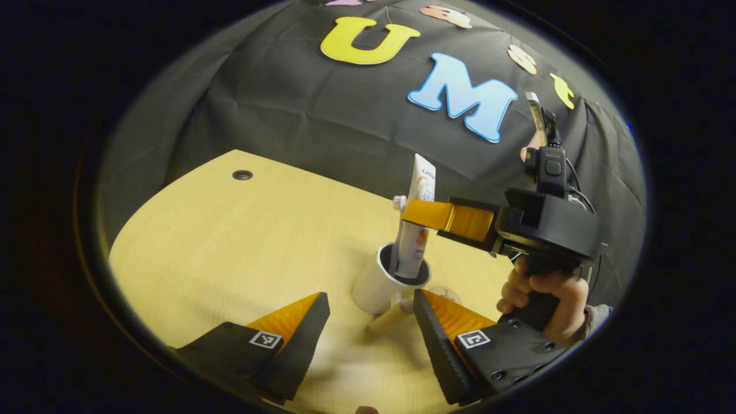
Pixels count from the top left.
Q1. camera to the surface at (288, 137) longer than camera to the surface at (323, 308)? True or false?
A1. true

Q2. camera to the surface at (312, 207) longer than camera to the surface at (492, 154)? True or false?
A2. false

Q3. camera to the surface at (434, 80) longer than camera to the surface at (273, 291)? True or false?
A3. true

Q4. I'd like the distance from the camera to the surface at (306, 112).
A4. 0.490 metres

